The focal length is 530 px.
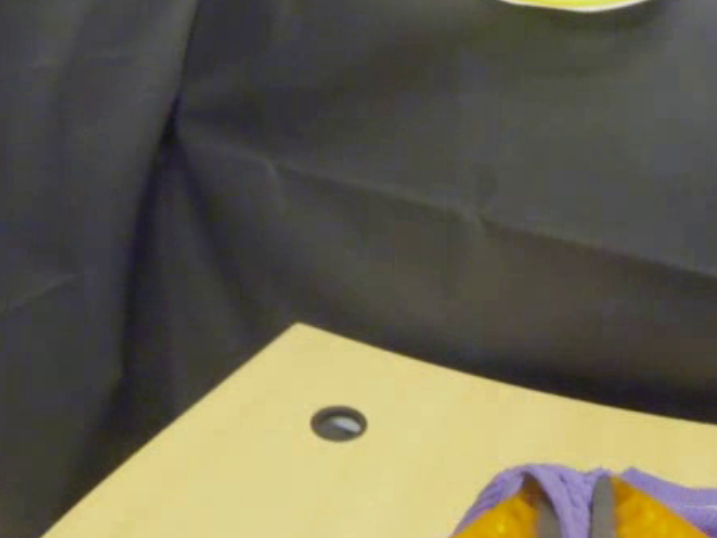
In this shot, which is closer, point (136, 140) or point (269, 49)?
point (269, 49)

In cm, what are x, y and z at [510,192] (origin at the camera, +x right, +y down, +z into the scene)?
(17.9, -10.5, 59.3)

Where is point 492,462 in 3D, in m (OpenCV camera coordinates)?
(0.116, 0.215, 0.462)

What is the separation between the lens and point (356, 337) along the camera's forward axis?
2.638ft

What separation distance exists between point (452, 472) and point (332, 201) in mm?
458

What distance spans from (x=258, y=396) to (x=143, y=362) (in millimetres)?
640

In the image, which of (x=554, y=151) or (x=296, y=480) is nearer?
(x=296, y=480)

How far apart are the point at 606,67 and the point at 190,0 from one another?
2.597ft

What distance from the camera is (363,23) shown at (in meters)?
0.658

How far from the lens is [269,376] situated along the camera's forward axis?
0.602 metres

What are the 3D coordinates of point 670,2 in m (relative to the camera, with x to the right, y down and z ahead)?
(0.316, -0.346, 0.427)

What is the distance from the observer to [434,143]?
0.637 m

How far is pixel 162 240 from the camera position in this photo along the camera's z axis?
1.044 metres

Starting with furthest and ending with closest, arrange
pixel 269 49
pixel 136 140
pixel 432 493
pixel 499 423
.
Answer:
pixel 136 140 → pixel 269 49 → pixel 499 423 → pixel 432 493

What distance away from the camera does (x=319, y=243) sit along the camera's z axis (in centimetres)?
79.2

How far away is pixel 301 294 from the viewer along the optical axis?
0.848 meters

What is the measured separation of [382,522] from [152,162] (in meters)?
0.834

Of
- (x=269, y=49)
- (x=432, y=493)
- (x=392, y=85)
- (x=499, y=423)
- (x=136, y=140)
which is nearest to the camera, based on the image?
(x=432, y=493)

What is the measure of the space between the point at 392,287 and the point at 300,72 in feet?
1.274

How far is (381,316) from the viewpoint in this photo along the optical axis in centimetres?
76.2

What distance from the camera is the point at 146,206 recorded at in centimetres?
98.0

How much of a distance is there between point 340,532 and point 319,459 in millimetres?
96

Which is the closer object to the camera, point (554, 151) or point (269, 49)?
point (554, 151)
